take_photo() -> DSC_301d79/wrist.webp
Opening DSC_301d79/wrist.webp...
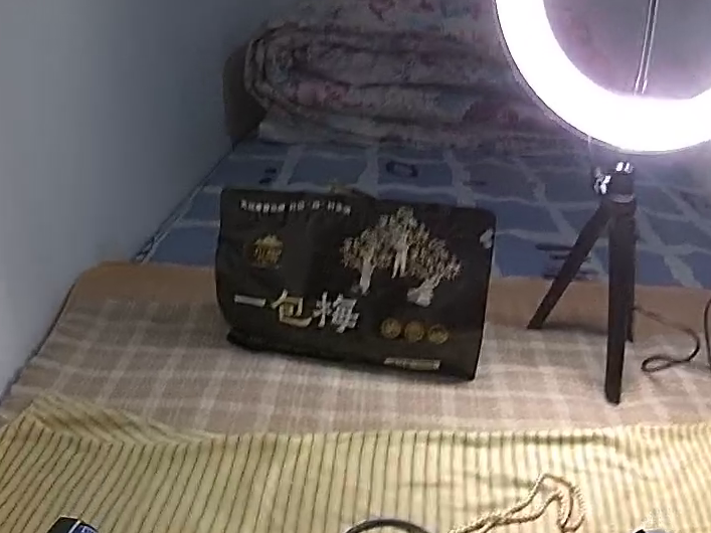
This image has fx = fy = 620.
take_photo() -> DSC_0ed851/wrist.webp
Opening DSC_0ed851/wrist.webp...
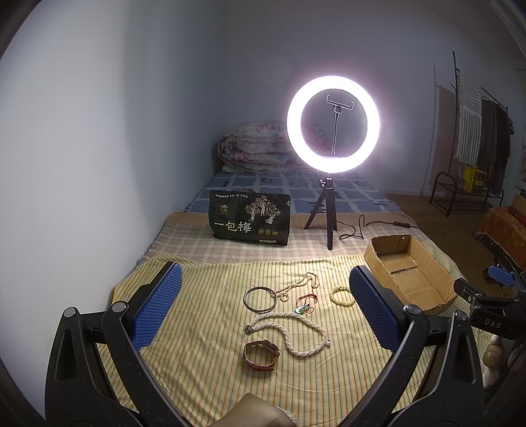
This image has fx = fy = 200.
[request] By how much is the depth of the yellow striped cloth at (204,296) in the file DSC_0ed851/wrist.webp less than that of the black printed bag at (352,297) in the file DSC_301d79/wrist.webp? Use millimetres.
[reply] 123mm
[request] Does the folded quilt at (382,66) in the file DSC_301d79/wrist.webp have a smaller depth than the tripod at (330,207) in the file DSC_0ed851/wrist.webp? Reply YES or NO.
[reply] NO
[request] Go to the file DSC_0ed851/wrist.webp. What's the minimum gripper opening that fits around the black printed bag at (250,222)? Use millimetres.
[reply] ~143mm
